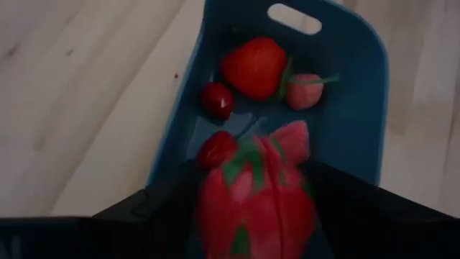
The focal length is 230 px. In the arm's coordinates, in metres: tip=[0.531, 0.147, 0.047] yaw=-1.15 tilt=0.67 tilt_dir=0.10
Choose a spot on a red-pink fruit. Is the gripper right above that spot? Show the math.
Red-pink fruit: at (252, 191)
Spot straight below the gripper: (253, 172)
Error right in the picture ~ -0.007 m
Error up in the picture ~ -0.009 m
Picture right, in the arm's axes = (cos(yaw), sin(yaw)) = (cos(-1.15), sin(-1.15)) = (0.408, -0.913)
Picture up, in the arm's axes = (-sin(yaw), cos(yaw)) = (0.913, 0.408)
Move = error right * picture right + error up * picture up = -0.007 * (0.408, -0.913) + (-0.009) * (0.913, 0.408) = (-0.011, 0.003) m
Goal = tip + move = (0.531, 0.147) + (-0.011, 0.003) = (0.520, 0.150) m
Distance to move = sqrt((-0.011)**2 + 0.003**2) = 0.011 m
Lined up (within 0.02 m)? 0.011 < 0.02, so yes
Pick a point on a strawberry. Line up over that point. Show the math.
Strawberry: at (253, 67)
Spot straight below the gripper: (253, 172)
Error right in the picture ~ 0.005 m
Error up in the picture ~ 0.063 m
Picture right, in the arm's axes = (cos(yaw), sin(yaw)) = (cos(-1.15), sin(-1.15)) = (0.408, -0.913)
Picture up, in the arm's axes = (-sin(yaw), cos(yaw)) = (0.913, 0.408)
Move = error right * picture right + error up * picture up = 0.005 * (0.408, -0.913) + 0.063 * (0.913, 0.408) = (0.060, 0.021) m
Goal = tip + move = (0.531, 0.147) + (0.060, 0.021) = (0.591, 0.168) m
Distance to move = sqrt(0.060**2 + 0.021**2) = 0.064 m
Lined up before moving (within 0.02 m)? 0.064 >= 0.02, so no
